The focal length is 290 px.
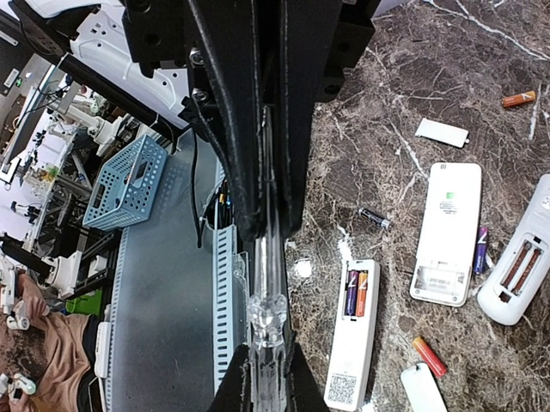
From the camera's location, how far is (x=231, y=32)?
0.070 m

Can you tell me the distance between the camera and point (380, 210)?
30.6 centimetres

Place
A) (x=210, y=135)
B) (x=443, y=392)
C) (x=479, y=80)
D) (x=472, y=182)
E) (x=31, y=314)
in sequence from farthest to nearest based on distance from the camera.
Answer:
(x=31, y=314), (x=479, y=80), (x=472, y=182), (x=443, y=392), (x=210, y=135)

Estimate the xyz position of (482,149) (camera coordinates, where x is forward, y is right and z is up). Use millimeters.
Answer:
(250, 228, 60)

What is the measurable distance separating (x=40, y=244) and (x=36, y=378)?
235.7cm

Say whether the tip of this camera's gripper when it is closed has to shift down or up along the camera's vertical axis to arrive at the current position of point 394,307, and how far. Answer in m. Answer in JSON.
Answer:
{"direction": "down", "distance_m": 0.045}

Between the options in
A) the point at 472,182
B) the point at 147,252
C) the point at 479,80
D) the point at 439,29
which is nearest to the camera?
the point at 472,182

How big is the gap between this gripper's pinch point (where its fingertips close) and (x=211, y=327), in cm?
32.5

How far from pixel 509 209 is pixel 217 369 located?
0.389 m

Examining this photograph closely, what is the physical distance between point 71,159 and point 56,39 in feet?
11.115

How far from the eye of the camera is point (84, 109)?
3.385ft

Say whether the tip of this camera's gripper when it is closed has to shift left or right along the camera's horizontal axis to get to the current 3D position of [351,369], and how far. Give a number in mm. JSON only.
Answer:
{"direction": "right", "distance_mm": 77}

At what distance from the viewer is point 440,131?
28.7 cm

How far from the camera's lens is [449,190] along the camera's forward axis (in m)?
0.245

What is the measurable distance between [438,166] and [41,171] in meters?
3.469

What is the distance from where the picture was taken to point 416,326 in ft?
0.760

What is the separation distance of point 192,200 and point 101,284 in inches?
15.20

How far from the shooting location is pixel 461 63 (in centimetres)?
29.8

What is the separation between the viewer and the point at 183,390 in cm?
36.8

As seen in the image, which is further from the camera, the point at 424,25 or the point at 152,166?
the point at 152,166

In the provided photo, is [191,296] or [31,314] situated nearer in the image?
[191,296]

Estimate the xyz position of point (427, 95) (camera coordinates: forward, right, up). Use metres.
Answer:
(0.319, 0.205, 0.141)

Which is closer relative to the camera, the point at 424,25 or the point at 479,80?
the point at 479,80

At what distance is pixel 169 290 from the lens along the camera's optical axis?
0.481 metres

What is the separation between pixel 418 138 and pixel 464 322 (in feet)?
0.681

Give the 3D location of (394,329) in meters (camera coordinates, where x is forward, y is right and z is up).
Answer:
(0.244, 0.120, -0.116)

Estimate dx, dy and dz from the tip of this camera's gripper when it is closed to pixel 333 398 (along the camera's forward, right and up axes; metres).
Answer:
(0.135, 0.062, -0.127)
